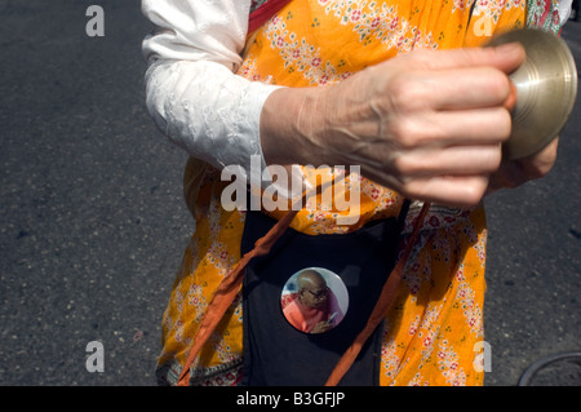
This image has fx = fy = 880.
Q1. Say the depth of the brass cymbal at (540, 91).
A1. About 22.1 inches.

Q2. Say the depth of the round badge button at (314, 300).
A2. About 26.9 inches.

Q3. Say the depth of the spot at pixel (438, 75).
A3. About 20.9 inches.

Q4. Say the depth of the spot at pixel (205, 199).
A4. About 30.7 inches.

